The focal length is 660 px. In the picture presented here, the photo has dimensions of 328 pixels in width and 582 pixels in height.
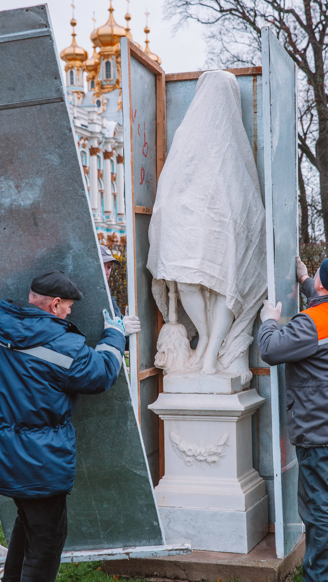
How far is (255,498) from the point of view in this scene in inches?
158

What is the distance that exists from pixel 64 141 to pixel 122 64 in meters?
1.06

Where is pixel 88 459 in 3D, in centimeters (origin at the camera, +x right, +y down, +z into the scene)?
(-38, 86, 335)

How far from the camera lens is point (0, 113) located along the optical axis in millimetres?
2971

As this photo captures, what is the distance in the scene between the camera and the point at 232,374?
4.03 m

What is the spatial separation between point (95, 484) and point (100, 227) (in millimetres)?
32552

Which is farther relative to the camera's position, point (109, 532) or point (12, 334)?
point (109, 532)

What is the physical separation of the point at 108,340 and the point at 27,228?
0.66 metres

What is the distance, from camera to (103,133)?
36.0 m

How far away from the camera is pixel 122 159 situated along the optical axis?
38.6 m

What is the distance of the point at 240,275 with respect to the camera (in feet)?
13.2

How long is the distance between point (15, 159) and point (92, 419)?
1.32m

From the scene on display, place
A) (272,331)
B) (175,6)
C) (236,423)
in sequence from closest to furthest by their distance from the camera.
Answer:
(272,331), (236,423), (175,6)

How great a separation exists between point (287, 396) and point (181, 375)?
0.91 m

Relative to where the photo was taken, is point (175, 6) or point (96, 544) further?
point (175, 6)

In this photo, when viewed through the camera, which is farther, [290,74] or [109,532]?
[290,74]

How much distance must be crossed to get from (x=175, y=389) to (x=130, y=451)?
0.77 m

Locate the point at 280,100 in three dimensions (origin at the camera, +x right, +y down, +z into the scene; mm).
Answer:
(676, -1107, 3817)

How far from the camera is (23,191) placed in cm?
307

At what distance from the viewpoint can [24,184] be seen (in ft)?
10.1

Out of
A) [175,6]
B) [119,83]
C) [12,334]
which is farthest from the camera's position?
[119,83]

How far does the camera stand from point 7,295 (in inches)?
127

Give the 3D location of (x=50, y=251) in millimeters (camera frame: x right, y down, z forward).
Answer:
(-536, -189, 3124)
